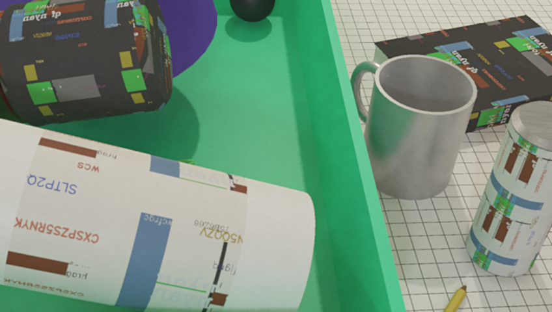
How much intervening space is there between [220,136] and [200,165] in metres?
0.043

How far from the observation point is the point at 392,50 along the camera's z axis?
2.352ft

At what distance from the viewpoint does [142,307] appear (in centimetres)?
38.4

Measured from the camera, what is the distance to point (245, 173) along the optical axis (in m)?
0.596

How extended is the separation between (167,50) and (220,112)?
13.6cm

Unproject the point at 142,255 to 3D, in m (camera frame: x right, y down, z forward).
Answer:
(-0.069, 0.051, 0.361)

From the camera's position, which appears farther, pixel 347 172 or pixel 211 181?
pixel 347 172

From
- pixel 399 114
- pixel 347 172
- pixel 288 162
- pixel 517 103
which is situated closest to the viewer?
pixel 347 172

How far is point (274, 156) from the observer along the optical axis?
24.23 inches

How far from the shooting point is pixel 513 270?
0.522m

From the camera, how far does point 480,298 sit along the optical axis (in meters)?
0.516

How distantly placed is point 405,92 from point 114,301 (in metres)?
0.335

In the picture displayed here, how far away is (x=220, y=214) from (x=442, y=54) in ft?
1.371

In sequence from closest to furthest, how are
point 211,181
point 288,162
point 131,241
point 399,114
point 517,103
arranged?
point 131,241 < point 211,181 < point 399,114 < point 288,162 < point 517,103

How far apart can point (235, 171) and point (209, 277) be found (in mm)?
233

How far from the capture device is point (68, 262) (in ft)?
1.167

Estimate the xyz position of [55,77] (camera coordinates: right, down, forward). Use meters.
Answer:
(-0.147, -0.052, 0.466)

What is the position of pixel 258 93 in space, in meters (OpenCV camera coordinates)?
(-0.017, -0.062, 0.684)

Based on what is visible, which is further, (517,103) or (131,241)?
(517,103)

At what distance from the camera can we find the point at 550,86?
685mm

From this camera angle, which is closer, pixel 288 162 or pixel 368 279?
pixel 368 279

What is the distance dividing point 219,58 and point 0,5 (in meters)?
0.215

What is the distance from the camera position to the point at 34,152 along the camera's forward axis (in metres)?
0.359
